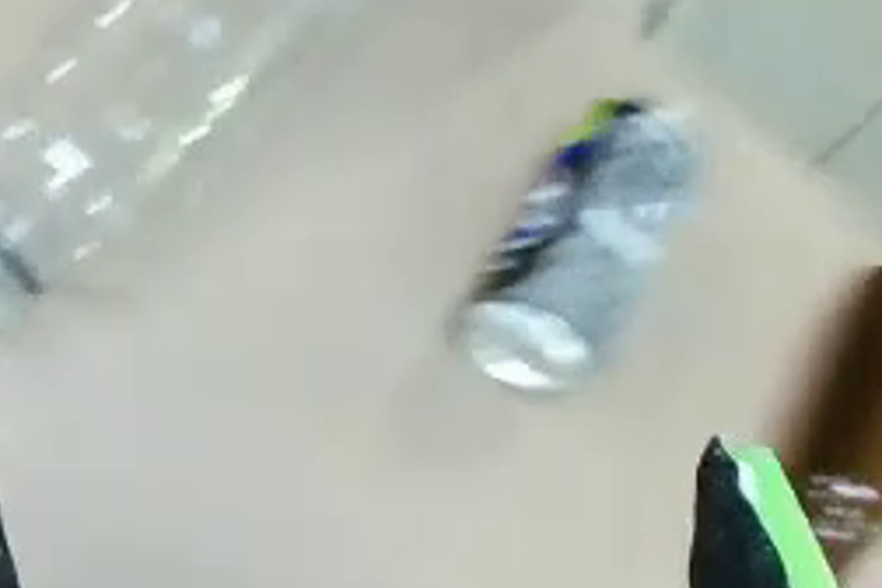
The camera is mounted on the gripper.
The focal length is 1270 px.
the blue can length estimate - 123 millimetres
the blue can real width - 52 millimetres
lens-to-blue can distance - 459 millimetres
